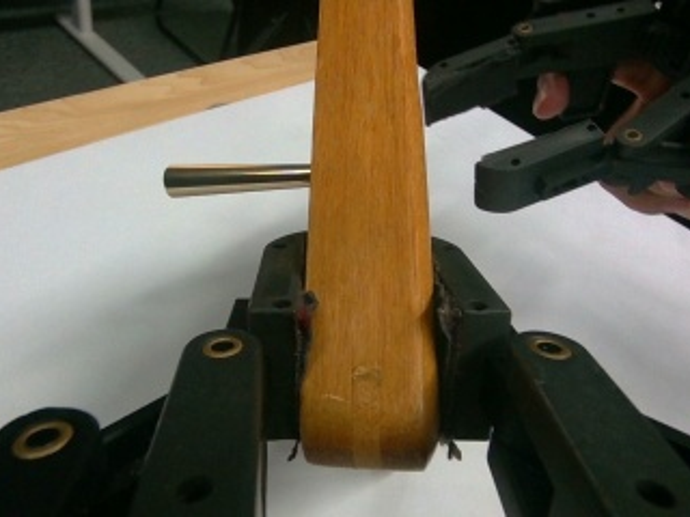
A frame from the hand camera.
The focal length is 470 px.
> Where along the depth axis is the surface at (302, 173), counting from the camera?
15.2 centimetres.
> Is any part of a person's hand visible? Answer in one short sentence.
Yes, part of a hand can be seen on the right.
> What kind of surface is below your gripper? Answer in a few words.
A plain white surface
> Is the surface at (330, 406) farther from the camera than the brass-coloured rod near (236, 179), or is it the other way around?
The brass-coloured rod near (236, 179).
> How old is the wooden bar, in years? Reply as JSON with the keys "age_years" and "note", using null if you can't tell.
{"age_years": null, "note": "The age of the wooden bar can't be told from the photo."}
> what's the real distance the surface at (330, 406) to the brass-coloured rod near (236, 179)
7.7 centimetres.
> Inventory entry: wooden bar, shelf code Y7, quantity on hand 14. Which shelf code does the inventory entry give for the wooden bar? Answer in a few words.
Shelf code Y7
